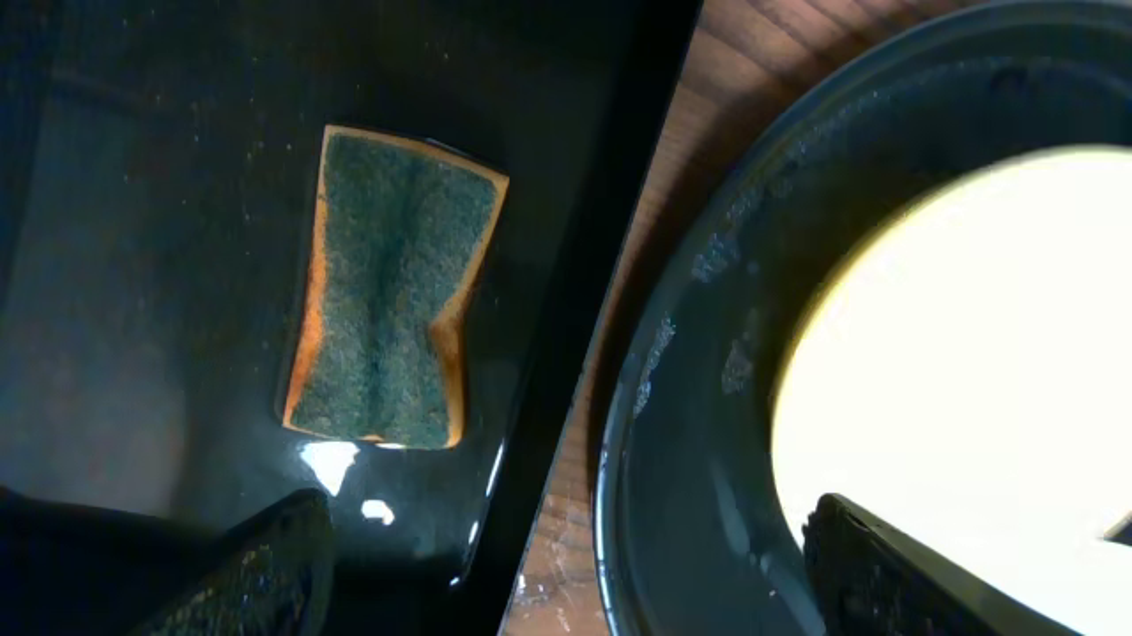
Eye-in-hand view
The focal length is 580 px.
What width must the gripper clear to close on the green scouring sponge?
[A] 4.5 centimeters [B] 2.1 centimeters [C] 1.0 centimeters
A

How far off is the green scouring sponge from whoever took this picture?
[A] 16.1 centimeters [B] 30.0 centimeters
A

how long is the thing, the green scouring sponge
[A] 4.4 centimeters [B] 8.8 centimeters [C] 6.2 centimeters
B

